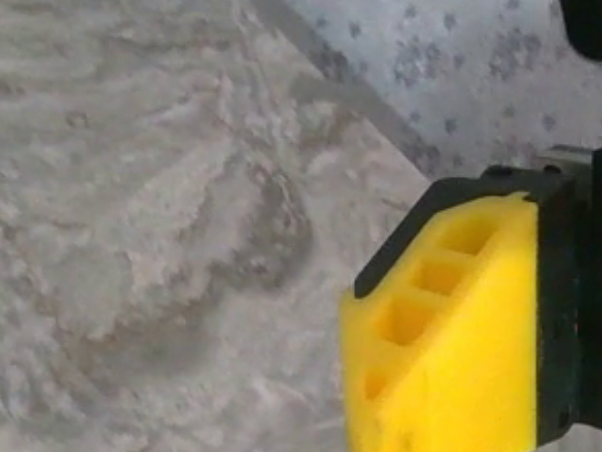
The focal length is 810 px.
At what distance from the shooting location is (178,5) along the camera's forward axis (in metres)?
0.625

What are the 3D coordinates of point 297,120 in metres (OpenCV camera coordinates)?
(-0.001, -0.076, 0.616)

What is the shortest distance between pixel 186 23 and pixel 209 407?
0.313 metres

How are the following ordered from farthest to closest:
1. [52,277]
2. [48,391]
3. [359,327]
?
[52,277] > [48,391] > [359,327]

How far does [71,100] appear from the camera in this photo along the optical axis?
50.7 centimetres

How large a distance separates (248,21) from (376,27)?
0.384 ft

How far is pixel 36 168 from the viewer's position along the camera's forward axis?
0.460 metres

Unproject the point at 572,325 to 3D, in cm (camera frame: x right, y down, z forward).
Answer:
(6.0, 2.2, 17.3)

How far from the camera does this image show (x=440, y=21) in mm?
680

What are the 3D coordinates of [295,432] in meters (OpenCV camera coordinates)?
(-0.003, 0.112, 0.434)

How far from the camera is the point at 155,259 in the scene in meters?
0.462

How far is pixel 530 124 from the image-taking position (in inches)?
26.44

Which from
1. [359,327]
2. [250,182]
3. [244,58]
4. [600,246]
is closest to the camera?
[359,327]

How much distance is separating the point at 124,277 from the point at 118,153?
90mm

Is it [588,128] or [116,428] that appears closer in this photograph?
[116,428]

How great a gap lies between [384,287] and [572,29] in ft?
0.199

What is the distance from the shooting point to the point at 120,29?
0.572 metres

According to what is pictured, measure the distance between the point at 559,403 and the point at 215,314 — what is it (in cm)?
30.2

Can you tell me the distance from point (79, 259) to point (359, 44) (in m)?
0.376

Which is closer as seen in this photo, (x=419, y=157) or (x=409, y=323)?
(x=409, y=323)

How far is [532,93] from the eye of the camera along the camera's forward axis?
2.169 feet

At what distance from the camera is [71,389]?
38.5cm

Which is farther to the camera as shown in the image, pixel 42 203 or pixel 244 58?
pixel 244 58
